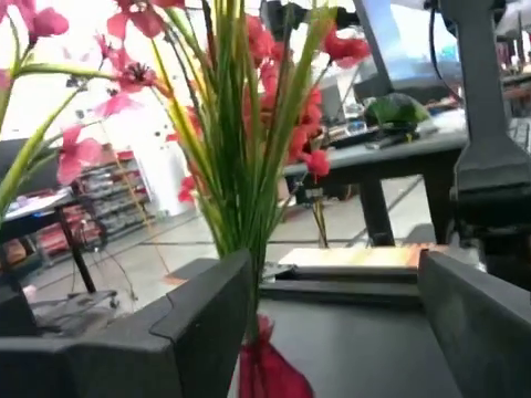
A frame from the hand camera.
Q1. distance left right from fingers to the red vase seen at 268,369 (centimeters)? Roughly is fine. Tell me briefly.
A1. Approximately 4 centimeters left.

Q2. What's the z-distance of the red vase seen at 268,369 from the camera (centimeters)? Roughly is fine. Answer in a sentence.
A2. It's 27 centimeters away.

Q3. In the camera's picture, would you move the gripper up or down to point at the red vase seen at 268,369? Tell me briefly.
A3. Should be down.

